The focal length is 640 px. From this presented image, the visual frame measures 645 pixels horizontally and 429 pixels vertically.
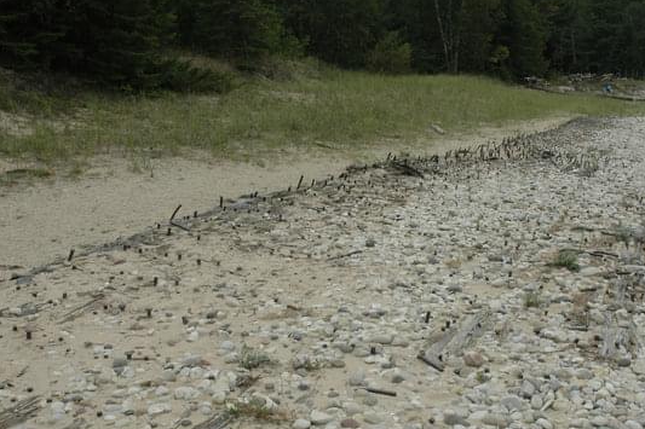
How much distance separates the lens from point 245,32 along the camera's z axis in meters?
30.6

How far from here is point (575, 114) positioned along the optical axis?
34.3 m

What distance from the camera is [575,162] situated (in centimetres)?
1753

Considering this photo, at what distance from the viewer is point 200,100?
74.6ft

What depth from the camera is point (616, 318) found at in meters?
6.82

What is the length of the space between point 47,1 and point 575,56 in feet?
214

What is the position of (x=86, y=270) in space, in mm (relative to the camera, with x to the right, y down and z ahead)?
(-2878, 688, 7972)

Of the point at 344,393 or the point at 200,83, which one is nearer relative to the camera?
the point at 344,393

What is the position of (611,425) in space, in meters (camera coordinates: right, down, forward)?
(2.25, 1.65, 4.75)

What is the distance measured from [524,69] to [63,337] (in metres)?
56.7

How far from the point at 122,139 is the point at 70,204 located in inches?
192

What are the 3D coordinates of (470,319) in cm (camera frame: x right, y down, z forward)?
(160, 114, 675)

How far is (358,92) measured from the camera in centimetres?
2983

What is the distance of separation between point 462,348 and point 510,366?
0.52 meters

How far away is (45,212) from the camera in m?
10.8

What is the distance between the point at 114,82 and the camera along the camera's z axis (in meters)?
21.7

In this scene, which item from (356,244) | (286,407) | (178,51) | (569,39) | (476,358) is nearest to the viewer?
(286,407)

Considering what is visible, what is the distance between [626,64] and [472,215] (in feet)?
246

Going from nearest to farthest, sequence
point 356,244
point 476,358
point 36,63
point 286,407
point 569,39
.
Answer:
point 286,407 < point 476,358 < point 356,244 < point 36,63 < point 569,39

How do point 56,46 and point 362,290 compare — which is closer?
point 362,290

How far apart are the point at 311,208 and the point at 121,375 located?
21.0 feet

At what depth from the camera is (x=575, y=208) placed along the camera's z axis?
40.1 ft

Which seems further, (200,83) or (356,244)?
(200,83)
